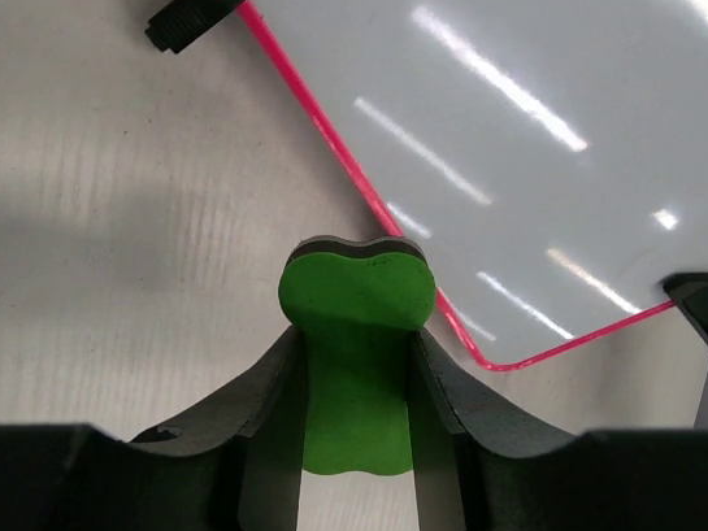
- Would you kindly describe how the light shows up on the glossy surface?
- As bright, streaky reflections.
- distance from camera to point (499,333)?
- 11.9 inches
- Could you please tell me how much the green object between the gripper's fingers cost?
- Sorry, the photo can't tell me that.
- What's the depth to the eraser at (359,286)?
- 5.0 inches
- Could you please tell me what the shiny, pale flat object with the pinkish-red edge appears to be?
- It appears to be a small whiteboard.
